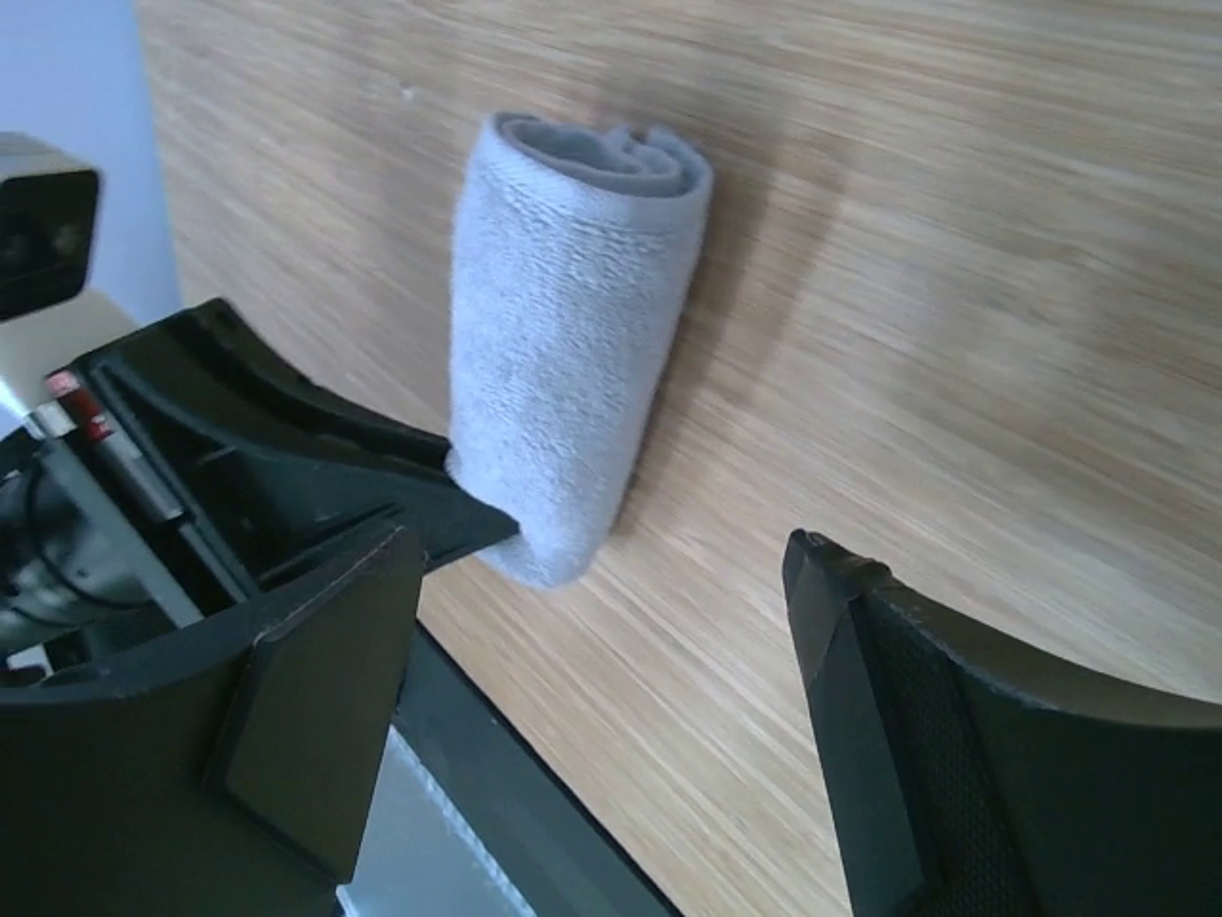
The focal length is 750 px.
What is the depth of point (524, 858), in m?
0.393
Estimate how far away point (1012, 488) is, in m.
0.160
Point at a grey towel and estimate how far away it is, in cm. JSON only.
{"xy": [579, 220], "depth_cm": 16.8}
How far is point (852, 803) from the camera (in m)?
0.113
